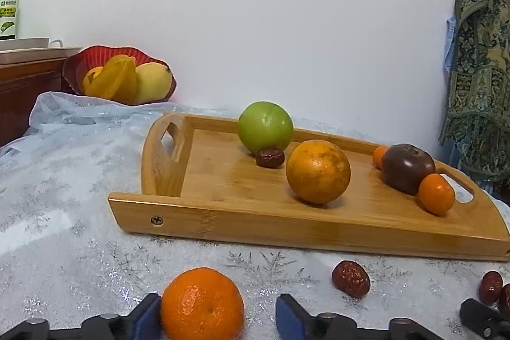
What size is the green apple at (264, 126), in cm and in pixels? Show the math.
Actual span: about 5.8 cm
Edges: (238, 130), (292, 122)
Span in pixels = sqrt((292 - 238)^2 + (130 - 122)^2) = 55 px
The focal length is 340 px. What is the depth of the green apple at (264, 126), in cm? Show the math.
Depth = focal length * actual span / span in pixels = 340 * 5.8 / 55 = 35.9 cm
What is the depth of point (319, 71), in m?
0.721
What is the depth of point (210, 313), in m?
0.145
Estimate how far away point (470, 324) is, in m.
0.168
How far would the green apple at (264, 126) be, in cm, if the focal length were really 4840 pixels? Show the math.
Depth = focal length * actual span / span in pixels = 4840 * 5.8 / 55 = 510.4 cm
